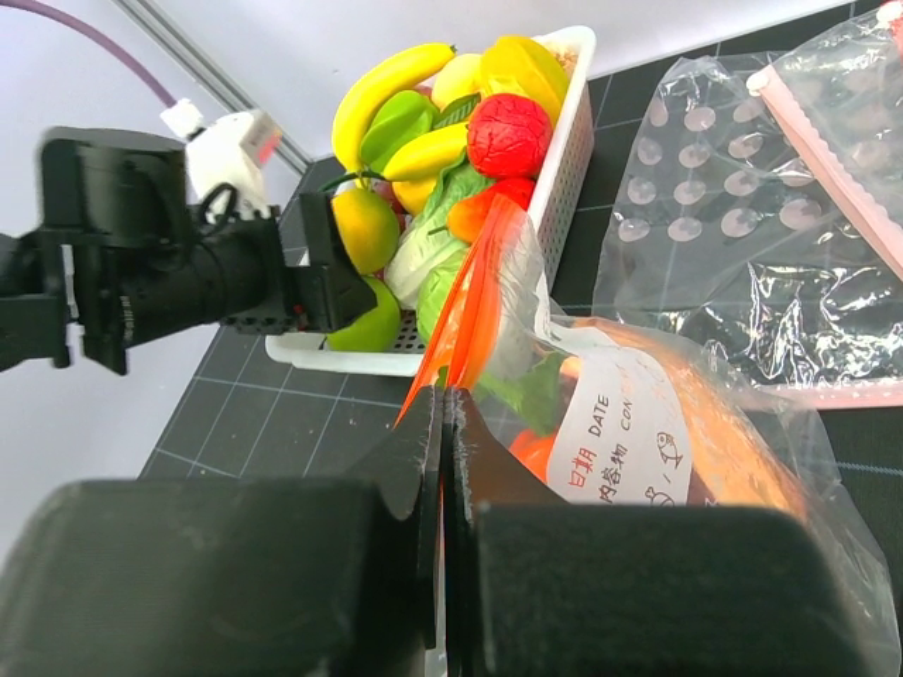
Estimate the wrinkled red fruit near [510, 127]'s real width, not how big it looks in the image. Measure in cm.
Somewhere near 6.3 cm.
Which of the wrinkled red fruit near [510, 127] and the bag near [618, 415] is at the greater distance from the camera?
The wrinkled red fruit lies farther out.
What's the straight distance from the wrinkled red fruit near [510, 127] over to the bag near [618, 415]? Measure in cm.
It comes to 31.6 cm.
